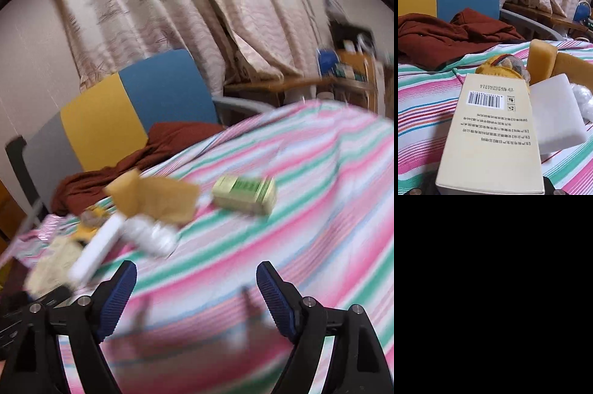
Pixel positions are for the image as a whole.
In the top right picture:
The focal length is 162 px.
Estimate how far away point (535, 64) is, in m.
0.196
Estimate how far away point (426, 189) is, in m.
0.076
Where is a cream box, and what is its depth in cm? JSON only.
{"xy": [490, 137], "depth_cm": 8.5}
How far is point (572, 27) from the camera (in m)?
0.859
